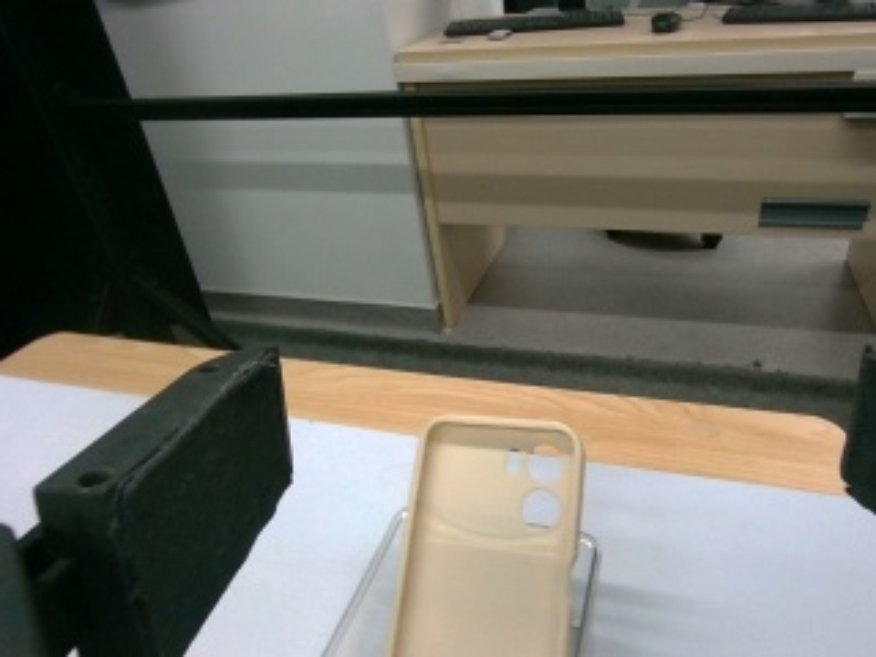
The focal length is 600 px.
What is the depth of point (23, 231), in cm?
132.2
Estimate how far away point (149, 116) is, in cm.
122.5
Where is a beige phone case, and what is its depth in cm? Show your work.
Location: (494, 524)
Edges: (407, 532), (576, 548)
Size in pixels = √((576 − 407)² + (548 − 532)²) = 170 px
Physical size ≈ 8.0 cm
Depth = focal length × physical size / size in pixels = 600 × 8.0 / 170 = 28.2 cm
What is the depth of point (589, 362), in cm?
156.9
